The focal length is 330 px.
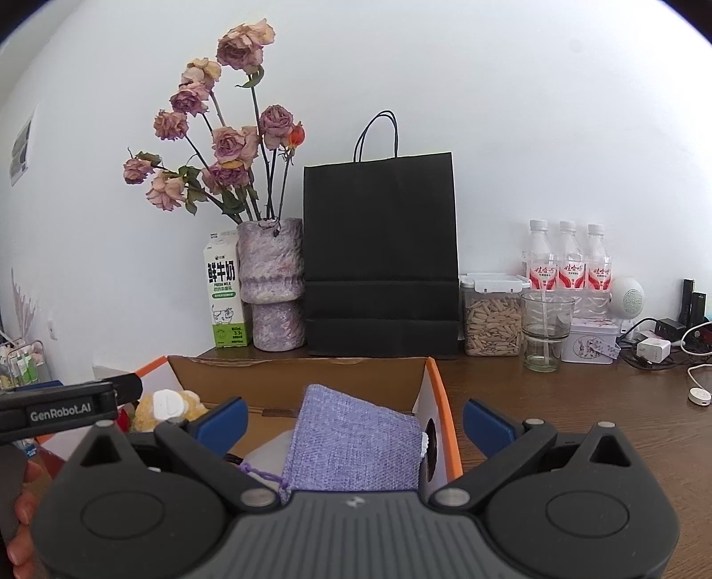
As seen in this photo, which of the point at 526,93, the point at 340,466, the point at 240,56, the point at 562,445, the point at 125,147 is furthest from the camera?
the point at 125,147

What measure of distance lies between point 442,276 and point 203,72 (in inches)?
21.14

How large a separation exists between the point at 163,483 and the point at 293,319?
56.0 centimetres

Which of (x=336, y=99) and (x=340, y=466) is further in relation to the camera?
(x=336, y=99)

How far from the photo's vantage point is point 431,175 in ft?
1.50

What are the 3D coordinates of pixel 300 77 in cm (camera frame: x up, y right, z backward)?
(51.8, -12.0, -55.5)

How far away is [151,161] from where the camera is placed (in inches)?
19.56

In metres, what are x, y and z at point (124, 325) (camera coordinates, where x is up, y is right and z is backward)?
(-0.012, -0.731, -0.856)

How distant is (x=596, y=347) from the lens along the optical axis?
427 millimetres

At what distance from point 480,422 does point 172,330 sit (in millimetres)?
877

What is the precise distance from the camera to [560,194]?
0.50 m

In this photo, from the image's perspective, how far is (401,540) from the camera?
4.4 centimetres

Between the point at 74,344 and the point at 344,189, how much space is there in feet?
4.17

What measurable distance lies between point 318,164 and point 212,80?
0.27 metres

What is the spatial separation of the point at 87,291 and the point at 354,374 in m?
1.10

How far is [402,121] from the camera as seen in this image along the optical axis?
0.54 metres

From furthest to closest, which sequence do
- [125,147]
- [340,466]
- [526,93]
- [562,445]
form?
[125,147] → [526,93] → [340,466] → [562,445]

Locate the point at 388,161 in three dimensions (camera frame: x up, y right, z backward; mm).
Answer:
(256, 50, -485)

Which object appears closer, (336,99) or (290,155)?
(290,155)

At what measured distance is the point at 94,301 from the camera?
2.885ft

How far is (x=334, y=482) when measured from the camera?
0.17 m

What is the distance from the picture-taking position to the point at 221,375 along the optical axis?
0.37 m

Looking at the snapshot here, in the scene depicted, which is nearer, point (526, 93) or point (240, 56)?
point (240, 56)
